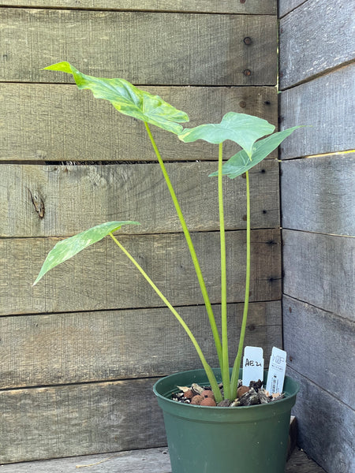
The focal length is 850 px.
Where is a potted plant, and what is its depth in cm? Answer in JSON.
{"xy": [201, 422], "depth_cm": 90.6}
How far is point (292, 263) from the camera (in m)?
1.09
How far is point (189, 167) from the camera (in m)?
1.09
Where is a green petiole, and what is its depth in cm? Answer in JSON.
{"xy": [192, 249], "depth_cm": 93.1}
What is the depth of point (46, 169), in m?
1.06
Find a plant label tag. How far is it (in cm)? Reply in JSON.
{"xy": [276, 371], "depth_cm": 99.9}
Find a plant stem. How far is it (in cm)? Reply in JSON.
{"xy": [222, 284], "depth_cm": 93.3}
